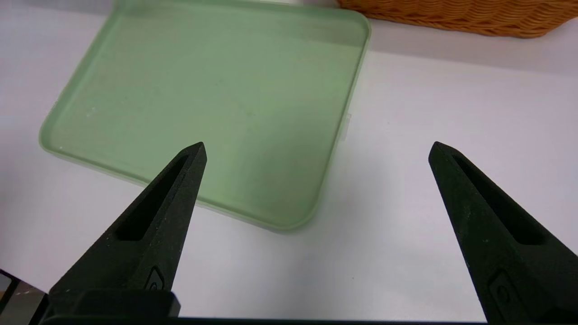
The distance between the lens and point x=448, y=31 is 12.9 inches.
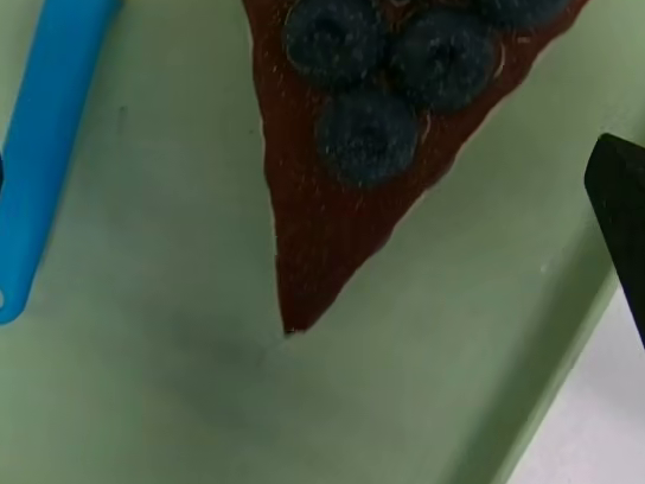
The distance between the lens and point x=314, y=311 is 5.4 inches.
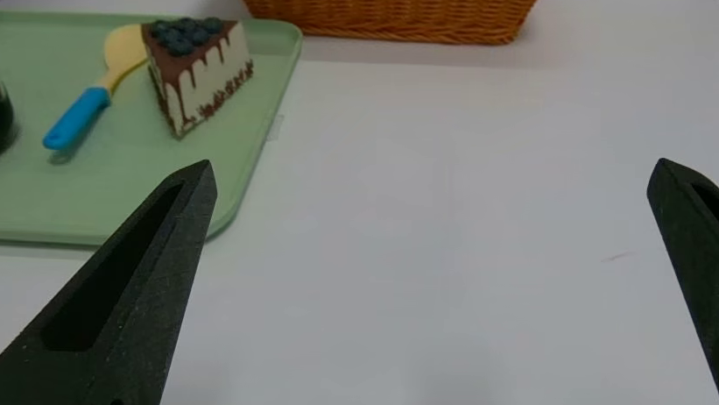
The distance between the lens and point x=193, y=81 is 14.1 inches.
